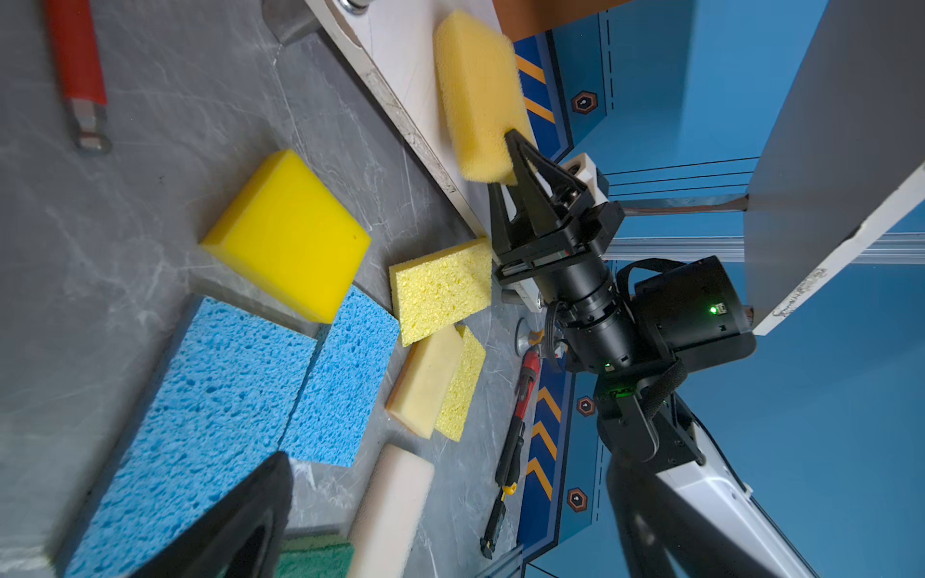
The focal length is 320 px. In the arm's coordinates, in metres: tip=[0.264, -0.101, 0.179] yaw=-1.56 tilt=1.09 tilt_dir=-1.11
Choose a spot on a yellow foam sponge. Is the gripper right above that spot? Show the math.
Yellow foam sponge: at (287, 235)
Where the gripper would land: (195, 379)
Error right in the image ≈ 0.045 m
Error up in the image ≈ 0.071 m
Image right, in the arm's axes = (cos(yaw), sin(yaw)) = (cos(-1.56), sin(-1.56)) = (0.011, -1.000)
Image up, in the arm's axes = (-sin(yaw), cos(yaw)) = (1.000, 0.011)
Move = error right · image right + error up · image up = 0.045 · (0.011, -1.000) + 0.071 · (1.000, 0.011) = (0.071, -0.044) m
New position = tip + move = (0.264, -0.101) + (0.071, -0.044) = (0.335, -0.145) m
Distance to move = √(0.071² + (-0.044)²) = 0.084 m
Lined up (within 0.02 m)? 0.084 ≥ 0.02, so no
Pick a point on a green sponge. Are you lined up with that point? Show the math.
Green sponge: at (313, 557)
Where the gripper would land: (195, 379)
Error right in the image ≈ 0.065 m
Error up in the image ≈ -0.142 m
Image right, in the arm's axes = (cos(yaw), sin(yaw)) = (cos(-1.56), sin(-1.56)) = (0.011, -1.000)
Image up, in the arm's axes = (-sin(yaw), cos(yaw)) = (1.000, 0.011)
Move = error right · image right + error up · image up = 0.065 · (0.011, -1.000) + (-0.142) · (1.000, 0.011) = (-0.141, -0.067) m
New position = tip + move = (0.264, -0.101) + (-0.141, -0.067) = (0.123, -0.168) m
Distance to move = √((-0.141)² + (-0.067)²) = 0.156 m
Lined up (within 0.02 m)? 0.156 ≥ 0.02, so no
